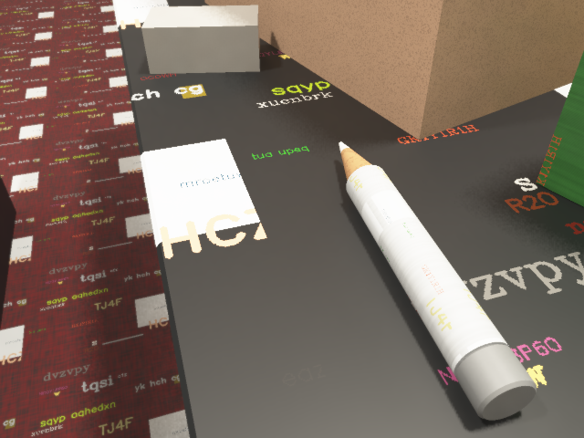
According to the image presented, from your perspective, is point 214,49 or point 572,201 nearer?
point 572,201

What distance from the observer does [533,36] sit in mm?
272

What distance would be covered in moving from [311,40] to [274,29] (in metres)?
0.046

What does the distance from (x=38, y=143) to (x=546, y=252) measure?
1619 millimetres

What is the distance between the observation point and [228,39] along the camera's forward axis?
1.046ft

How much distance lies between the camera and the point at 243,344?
171 millimetres

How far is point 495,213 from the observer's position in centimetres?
22.2

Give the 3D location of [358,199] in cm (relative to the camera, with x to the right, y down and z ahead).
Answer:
(2.7, -0.8, 21.1)

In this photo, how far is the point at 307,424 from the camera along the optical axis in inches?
5.87

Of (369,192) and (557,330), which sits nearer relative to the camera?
(557,330)

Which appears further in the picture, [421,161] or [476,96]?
[476,96]

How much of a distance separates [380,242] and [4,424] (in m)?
0.916

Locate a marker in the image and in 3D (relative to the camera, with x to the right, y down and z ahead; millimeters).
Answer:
(439, 296), at (46, 24, 164)

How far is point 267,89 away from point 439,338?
20.0 cm

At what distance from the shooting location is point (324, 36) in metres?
0.308

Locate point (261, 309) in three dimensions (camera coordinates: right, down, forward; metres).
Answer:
(-0.011, 0.032, 0.182)

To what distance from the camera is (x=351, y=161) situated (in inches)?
9.00

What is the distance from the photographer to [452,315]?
0.158m
